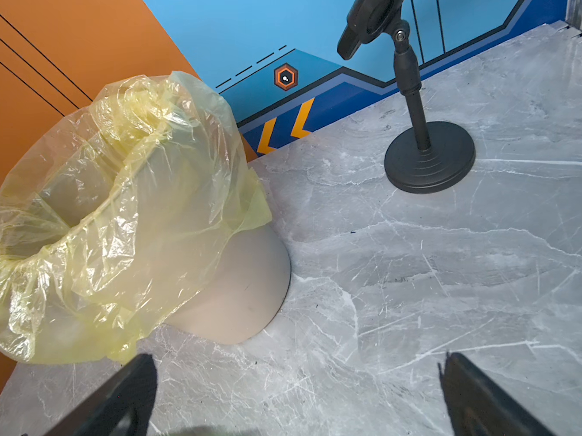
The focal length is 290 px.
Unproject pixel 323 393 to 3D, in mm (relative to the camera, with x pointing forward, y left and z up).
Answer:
(308, -34, -168)

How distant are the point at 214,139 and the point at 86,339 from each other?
17.7cm

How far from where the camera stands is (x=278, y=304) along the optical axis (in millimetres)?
383

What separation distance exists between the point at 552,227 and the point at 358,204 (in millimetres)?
212

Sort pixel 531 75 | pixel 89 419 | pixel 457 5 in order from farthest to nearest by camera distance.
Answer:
pixel 457 5 > pixel 531 75 > pixel 89 419

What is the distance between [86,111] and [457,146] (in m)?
0.453

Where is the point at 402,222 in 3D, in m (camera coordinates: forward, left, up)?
(0.367, -0.142, -0.005)

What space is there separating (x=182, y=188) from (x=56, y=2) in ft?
1.418

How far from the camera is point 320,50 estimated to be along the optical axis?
0.478m

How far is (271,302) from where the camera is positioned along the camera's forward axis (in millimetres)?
370

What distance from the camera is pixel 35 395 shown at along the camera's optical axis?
54.6 centimetres

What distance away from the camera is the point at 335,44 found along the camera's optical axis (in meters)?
0.472

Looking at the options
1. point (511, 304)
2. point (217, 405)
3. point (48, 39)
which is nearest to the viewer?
point (511, 304)

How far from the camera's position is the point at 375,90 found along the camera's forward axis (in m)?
0.530

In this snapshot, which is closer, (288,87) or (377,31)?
(377,31)

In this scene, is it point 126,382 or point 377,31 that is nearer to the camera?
point 126,382

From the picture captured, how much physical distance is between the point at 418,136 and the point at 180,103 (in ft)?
0.934

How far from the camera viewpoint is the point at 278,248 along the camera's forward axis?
386 mm

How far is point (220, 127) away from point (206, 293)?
151 mm

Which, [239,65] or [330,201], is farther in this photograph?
[239,65]

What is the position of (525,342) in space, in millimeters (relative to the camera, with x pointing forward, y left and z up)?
(249, -201, -99)

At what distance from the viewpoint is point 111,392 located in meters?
0.080

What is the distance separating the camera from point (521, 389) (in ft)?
0.776
